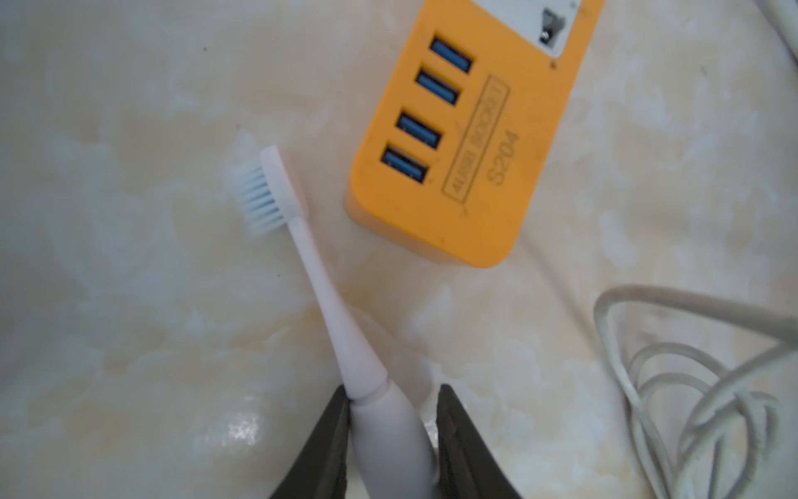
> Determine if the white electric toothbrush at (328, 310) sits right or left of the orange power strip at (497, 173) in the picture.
Left.
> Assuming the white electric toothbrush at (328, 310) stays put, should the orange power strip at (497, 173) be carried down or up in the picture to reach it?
Down.
